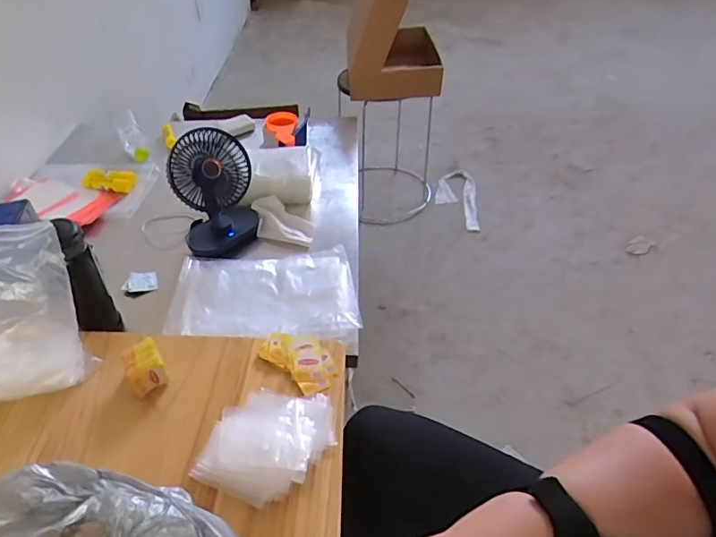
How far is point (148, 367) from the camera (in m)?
0.660
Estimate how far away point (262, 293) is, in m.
0.830
